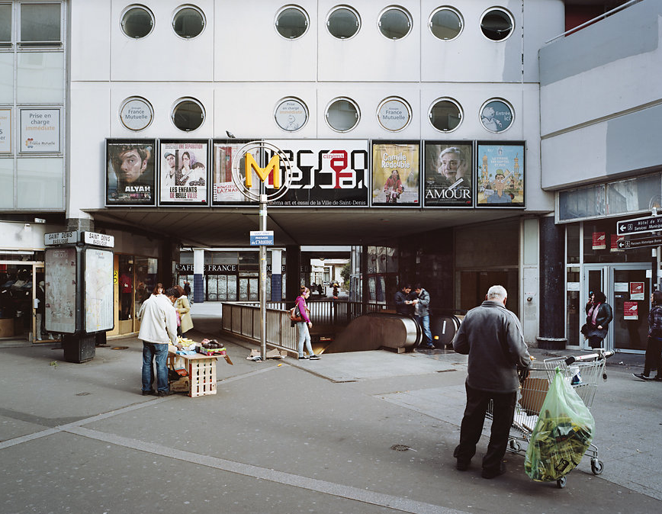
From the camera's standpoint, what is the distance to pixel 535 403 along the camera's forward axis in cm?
499

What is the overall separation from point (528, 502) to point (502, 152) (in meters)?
11.6

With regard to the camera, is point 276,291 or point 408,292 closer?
point 408,292

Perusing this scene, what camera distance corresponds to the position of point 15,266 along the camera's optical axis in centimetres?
1413

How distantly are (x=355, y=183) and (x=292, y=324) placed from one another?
14.3 ft

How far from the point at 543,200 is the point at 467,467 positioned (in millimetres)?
11120

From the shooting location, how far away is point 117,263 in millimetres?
16176

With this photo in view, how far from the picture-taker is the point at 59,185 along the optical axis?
46.3 feet

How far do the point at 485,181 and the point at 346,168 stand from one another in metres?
3.88

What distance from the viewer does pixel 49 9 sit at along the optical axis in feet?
47.2

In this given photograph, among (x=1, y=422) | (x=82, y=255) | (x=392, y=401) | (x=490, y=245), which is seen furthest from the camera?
(x=490, y=245)

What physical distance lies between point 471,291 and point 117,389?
1236cm

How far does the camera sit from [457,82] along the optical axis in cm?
1433

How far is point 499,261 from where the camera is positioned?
16.1m

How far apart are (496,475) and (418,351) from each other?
8.55m

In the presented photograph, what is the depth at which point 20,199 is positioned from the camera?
557 inches

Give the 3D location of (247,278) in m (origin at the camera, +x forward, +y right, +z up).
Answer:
(41.60, -6.92, -1.80)

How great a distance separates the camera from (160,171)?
13.9 meters

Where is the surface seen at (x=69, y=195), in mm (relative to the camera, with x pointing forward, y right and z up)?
(13954, -7256, 1706)

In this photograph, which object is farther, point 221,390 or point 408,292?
point 408,292

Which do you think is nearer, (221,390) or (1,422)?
(1,422)

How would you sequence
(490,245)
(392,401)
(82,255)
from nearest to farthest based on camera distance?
(392,401) → (82,255) → (490,245)

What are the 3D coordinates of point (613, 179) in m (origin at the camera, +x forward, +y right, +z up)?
(12.45, 6.99, 1.92)
